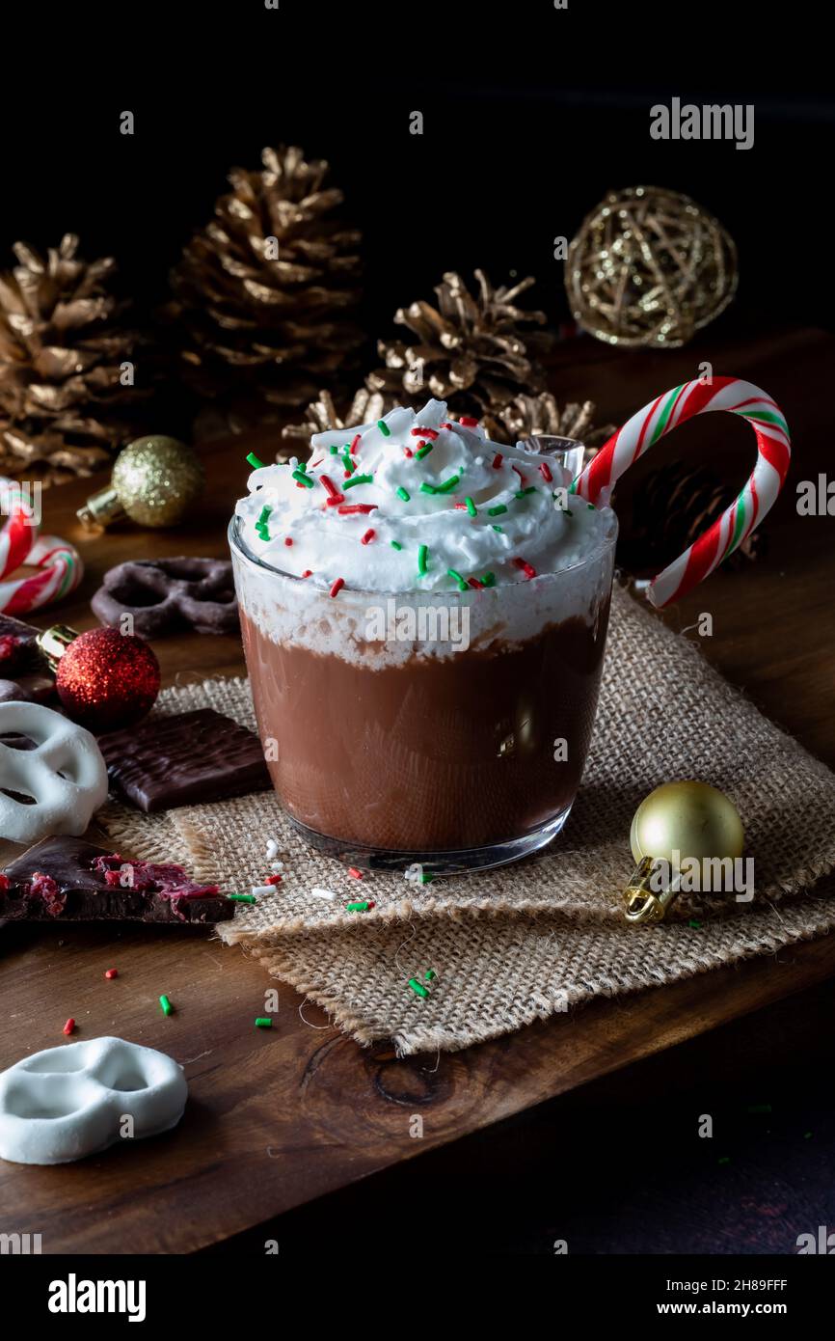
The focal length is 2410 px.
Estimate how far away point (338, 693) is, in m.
0.516
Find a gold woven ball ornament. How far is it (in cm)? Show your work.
Location: (649, 268)
Endpoints: (567, 292), (735, 244)
Span in the image = sqrt((735 - 567)^2 + (292 - 244)^2) = 175 px
Actual span ≈ 5.8 cm
Depth = focal length * actual span / span in the image = 2410 * 5.8 / 175 = 79.9 cm
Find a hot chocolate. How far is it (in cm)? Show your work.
Location: (423, 639)
Endpoints: (395, 409), (447, 868)
Span in the image = sqrt((447 - 395)^2 + (868 - 409)^2) = 462 px
Actual span ≈ 9.9 cm
Depth = focal length * actual span / span in the image = 2410 * 9.9 / 462 = 51.6 cm
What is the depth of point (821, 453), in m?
0.738
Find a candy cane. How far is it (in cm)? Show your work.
Location: (745, 498)
Endpoints: (655, 602), (735, 377)
Span in the image = sqrt((735 - 655)^2 + (602 - 377)^2) = 239 px
Actual span ≈ 5.6 cm
Depth = focal length * actual span / span in the image = 2410 * 5.6 / 239 = 56.5 cm
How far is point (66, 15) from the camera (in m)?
0.792
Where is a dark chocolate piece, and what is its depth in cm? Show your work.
Location: (184, 760)
Endpoints: (106, 762), (263, 758)
Span in the image = sqrt((263 - 106)^2 + (762 - 758)^2) = 157 px
Actual span ≈ 3.7 cm
Depth = focal length * actual span / span in the image = 2410 * 3.7 / 157 = 56.8 cm
